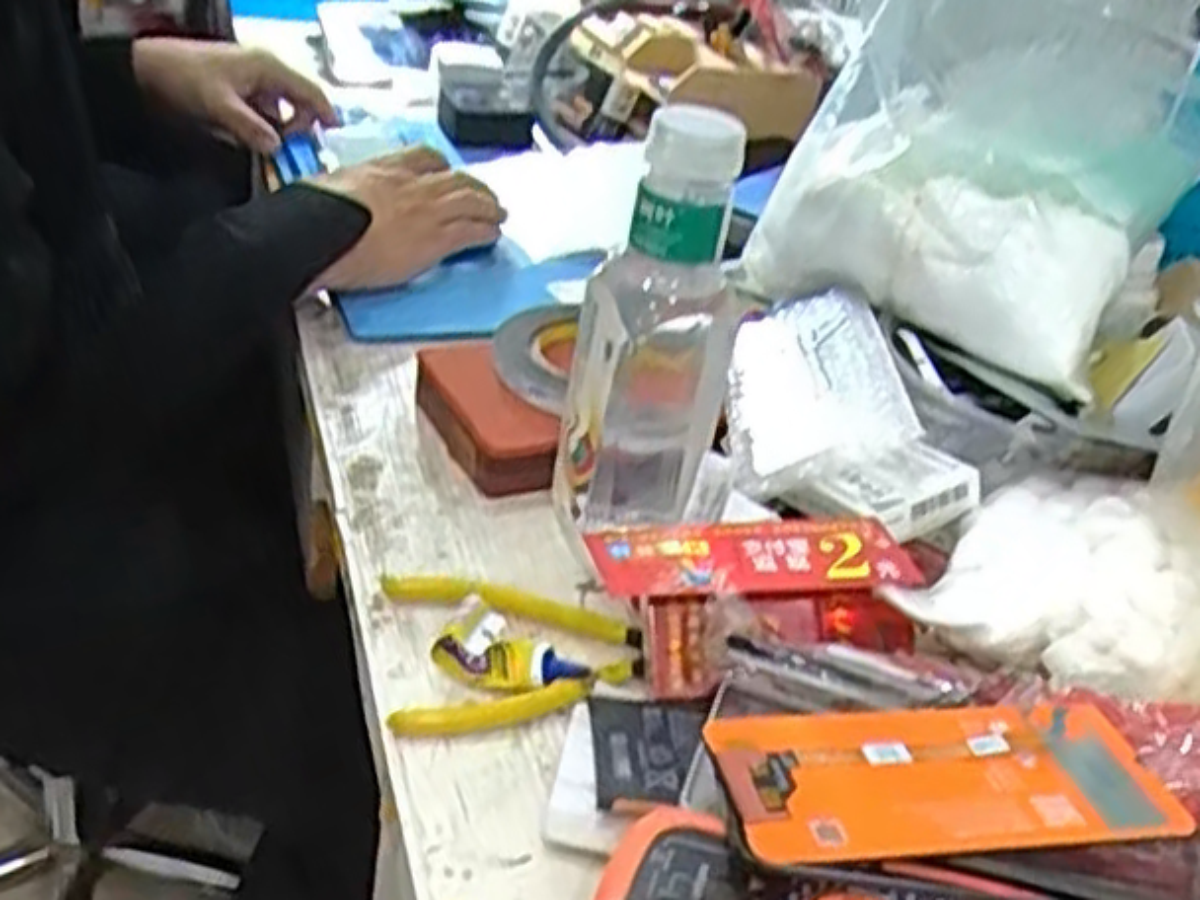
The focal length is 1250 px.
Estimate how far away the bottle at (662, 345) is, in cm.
56.3
